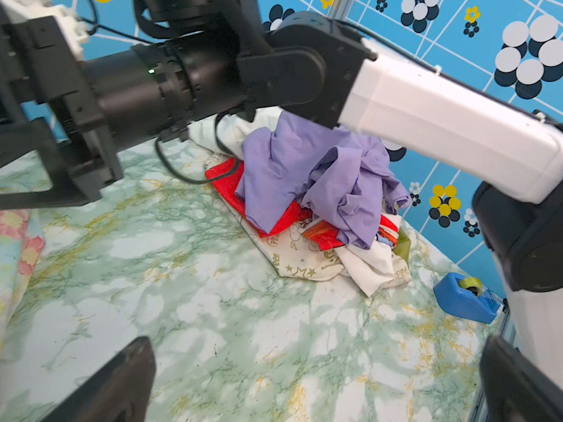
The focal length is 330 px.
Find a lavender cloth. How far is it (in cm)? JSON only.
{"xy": [306, 156], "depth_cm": 64.2}
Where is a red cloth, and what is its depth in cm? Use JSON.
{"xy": [227, 189], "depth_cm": 61.7}
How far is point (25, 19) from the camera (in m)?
0.204
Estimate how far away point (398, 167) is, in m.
0.885
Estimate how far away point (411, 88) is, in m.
0.243
